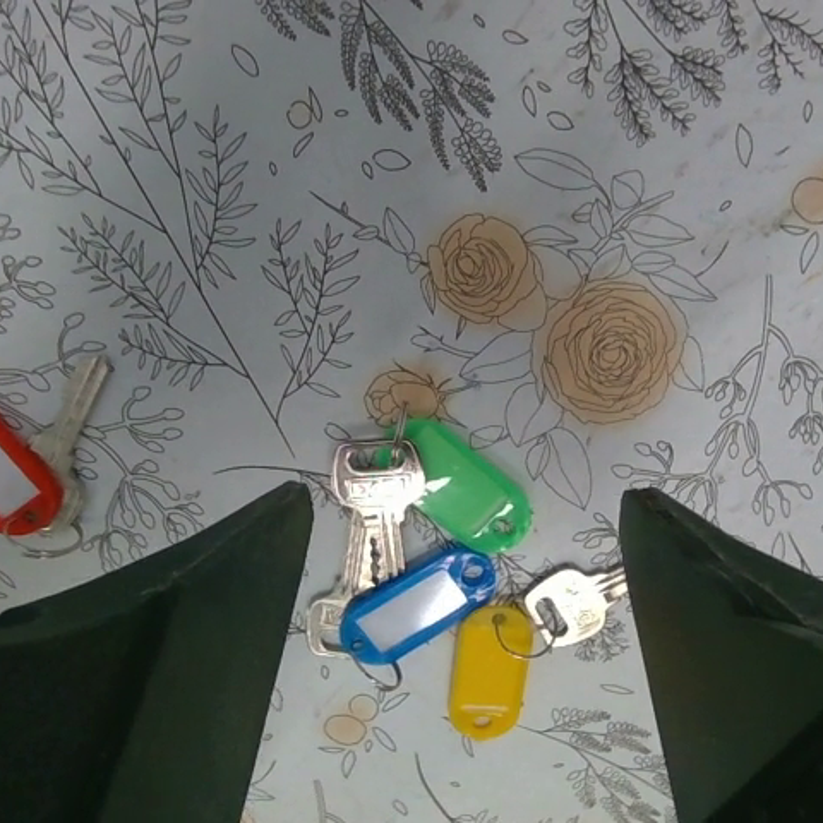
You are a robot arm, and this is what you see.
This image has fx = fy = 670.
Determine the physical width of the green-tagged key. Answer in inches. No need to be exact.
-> 1 in
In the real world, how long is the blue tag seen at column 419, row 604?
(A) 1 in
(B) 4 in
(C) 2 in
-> C
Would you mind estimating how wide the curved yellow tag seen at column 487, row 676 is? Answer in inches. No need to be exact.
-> 1 in
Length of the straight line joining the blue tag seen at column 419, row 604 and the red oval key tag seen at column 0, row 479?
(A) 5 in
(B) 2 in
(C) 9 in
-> A
